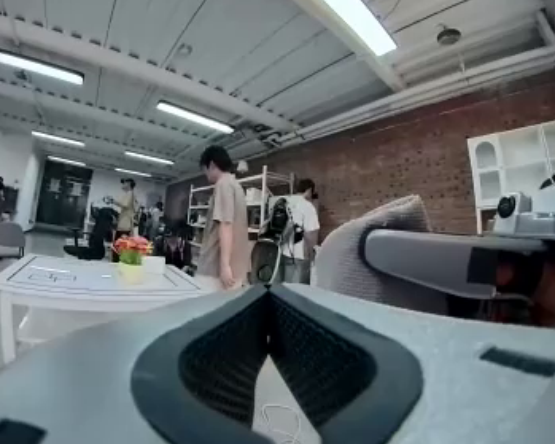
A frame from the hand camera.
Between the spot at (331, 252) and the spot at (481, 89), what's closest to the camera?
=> The spot at (331, 252), by the look of it.
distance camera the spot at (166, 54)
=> About 223 cm from the camera.
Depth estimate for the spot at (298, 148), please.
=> Close to 412 cm.
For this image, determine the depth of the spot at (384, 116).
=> 289 cm from the camera.
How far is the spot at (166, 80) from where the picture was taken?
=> The camera is 251 cm from the spot at (166, 80).
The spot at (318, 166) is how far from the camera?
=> The depth is 380 cm.
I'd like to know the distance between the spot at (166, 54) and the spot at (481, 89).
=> Approximately 376 cm.
